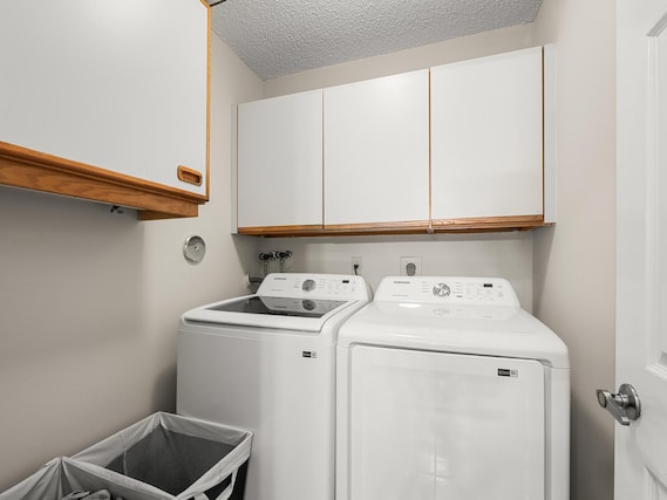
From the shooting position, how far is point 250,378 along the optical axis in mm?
1128

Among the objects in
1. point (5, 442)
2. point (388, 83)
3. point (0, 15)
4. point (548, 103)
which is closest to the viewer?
point (0, 15)

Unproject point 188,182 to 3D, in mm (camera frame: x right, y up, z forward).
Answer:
(-505, 237, 1034)

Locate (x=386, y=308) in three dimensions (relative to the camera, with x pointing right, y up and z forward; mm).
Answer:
(256, -281, 1387)

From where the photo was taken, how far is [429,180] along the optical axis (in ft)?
4.80

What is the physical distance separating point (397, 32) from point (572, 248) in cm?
146

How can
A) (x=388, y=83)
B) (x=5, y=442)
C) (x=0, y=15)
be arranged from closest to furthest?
(x=0, y=15) < (x=5, y=442) < (x=388, y=83)

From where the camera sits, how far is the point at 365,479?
1016 millimetres

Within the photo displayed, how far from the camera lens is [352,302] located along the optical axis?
1533 mm

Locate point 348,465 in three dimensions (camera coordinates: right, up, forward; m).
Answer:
(0.06, -0.78, 1.04)

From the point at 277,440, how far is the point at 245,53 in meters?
2.11

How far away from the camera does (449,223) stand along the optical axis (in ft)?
4.65

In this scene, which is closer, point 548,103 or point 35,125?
point 35,125

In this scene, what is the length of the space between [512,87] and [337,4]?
3.11 feet

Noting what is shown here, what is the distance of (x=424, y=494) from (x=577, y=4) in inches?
69.9

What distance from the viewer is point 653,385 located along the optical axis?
1.64 feet

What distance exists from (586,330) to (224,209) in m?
1.80

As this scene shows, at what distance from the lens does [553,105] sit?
126 centimetres

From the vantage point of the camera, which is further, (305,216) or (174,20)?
(305,216)

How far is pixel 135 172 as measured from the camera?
867mm

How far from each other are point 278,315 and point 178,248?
66 cm

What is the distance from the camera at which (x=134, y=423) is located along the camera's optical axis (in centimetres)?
130
